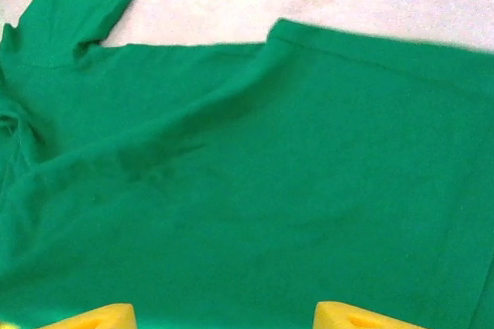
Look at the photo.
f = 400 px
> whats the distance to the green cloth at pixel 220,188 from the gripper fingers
0.165 metres
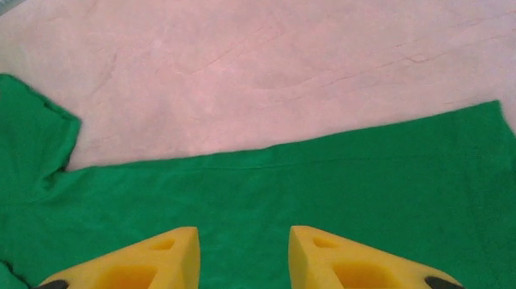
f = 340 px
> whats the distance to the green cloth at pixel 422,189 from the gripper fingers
0.142 metres
